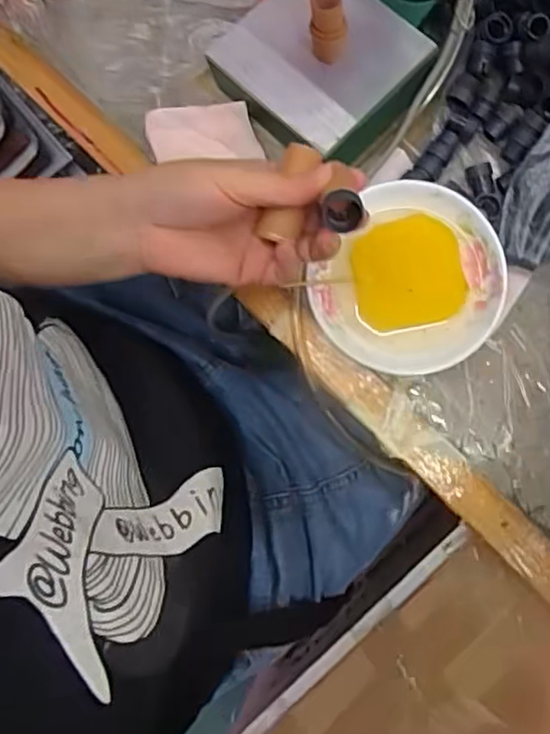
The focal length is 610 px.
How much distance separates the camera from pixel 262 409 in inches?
20.19

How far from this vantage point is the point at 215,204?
320 mm

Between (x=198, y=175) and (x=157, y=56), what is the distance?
22.2cm

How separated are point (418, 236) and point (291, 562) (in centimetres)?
28.1

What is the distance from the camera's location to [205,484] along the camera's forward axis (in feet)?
1.19

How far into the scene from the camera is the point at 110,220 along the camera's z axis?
33.2 centimetres

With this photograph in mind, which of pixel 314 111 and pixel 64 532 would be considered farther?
pixel 314 111

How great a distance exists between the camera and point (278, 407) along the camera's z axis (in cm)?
52.3

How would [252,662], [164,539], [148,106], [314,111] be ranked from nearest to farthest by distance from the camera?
[164,539], [314,111], [148,106], [252,662]

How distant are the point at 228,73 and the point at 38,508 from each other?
304 mm

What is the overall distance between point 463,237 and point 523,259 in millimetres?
45

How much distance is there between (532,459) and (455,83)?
27.9 cm

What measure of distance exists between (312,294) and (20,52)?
291 millimetres

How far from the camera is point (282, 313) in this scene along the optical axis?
16.64 inches

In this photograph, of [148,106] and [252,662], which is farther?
[252,662]

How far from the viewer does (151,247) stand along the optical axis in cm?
33.6

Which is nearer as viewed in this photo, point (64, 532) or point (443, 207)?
point (64, 532)

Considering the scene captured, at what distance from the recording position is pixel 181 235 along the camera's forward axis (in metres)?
0.34

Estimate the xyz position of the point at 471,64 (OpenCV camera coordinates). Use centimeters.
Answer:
(14.6, -22.7, 40.6)

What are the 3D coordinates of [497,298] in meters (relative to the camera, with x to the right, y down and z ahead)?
(0.153, -0.047, 0.397)

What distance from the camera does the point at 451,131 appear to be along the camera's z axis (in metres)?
0.42

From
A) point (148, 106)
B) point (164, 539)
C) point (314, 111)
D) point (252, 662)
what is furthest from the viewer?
point (252, 662)

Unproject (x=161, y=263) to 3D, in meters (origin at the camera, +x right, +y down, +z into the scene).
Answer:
(-0.060, -0.059, 0.342)
